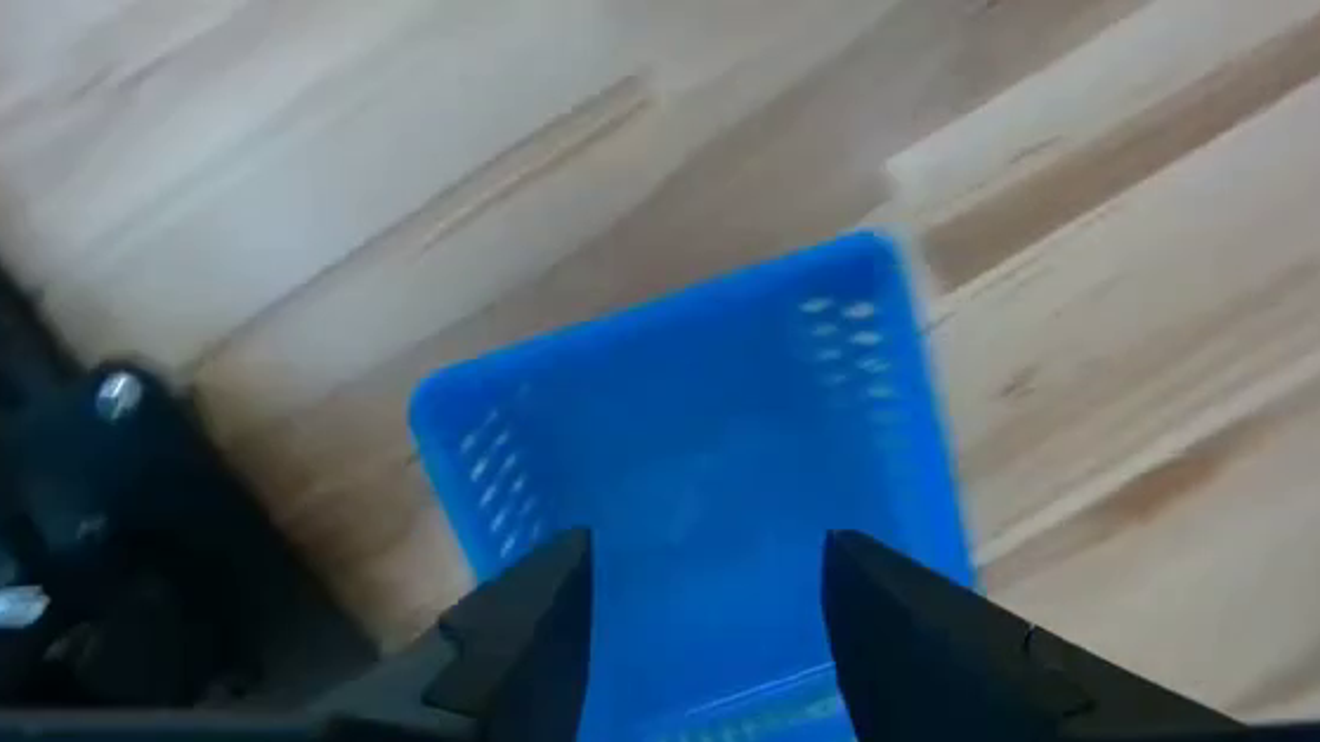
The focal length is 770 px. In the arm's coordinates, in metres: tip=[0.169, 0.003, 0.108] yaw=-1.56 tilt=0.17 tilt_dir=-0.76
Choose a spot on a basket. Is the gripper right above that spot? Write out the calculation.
Basket: pixel (707, 426)
Going straight down, the gripper lands at: (641, 405)
Offset right in the image: about 0.020 m
Offset up in the image: about -0.007 m
Image right, in the arm's axes = (cos(yaw), sin(yaw)) = (cos(-1.56), sin(-1.56)) = (0.011, -1.000)
Image up, in the arm's axes = (-sin(yaw), cos(yaw)) = (1.000, 0.011)
Move = offset right * image right + offset up * image up = 0.020 * (0.011, -1.000) + (-0.007) * (1.000, 0.011) = (-0.007, -0.020) m
Goal = tip + move = (0.169, 0.003) + (-0.007, -0.020) = (0.162, -0.017) m
Length of the move = sqrt((-0.007)^2 + (-0.020)^2) = 0.021 m
Lined up (within 0.02 m)? 0.021 >= 0.02, so no
